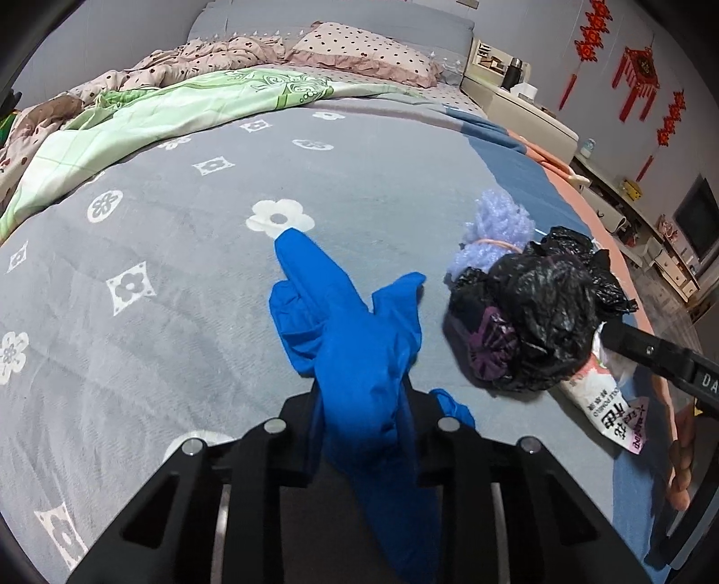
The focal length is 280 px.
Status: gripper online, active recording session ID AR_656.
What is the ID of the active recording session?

The active recording session ID is AR_656.

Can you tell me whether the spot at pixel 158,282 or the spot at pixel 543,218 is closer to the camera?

the spot at pixel 158,282

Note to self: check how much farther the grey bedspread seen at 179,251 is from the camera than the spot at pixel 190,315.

2.3 centimetres

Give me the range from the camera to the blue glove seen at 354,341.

11.6 centimetres

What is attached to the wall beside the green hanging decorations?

The hanging decorations on the wall are red, not green.

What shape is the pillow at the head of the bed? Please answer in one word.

Rectangular

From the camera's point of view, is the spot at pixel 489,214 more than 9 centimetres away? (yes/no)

yes

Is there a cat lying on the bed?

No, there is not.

